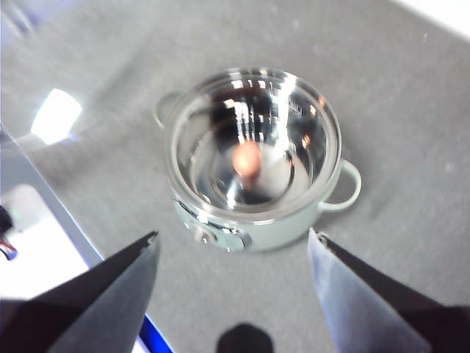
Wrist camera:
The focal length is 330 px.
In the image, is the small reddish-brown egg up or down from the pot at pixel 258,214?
up
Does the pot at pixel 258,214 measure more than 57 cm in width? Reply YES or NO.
NO
